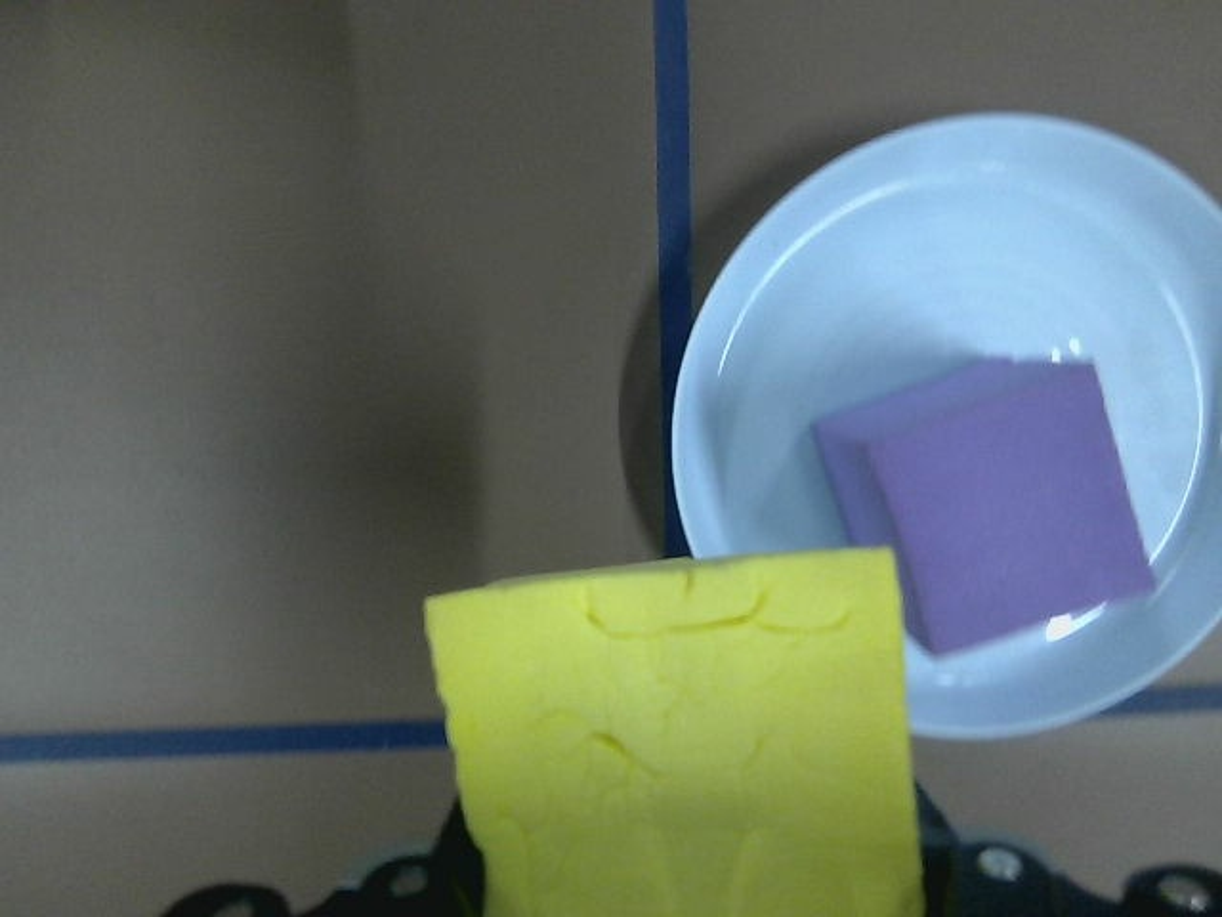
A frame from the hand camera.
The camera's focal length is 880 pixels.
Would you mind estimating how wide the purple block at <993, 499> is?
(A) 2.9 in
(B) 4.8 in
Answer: (A)
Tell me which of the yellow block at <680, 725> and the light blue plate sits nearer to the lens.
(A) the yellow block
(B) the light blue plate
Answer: (A)
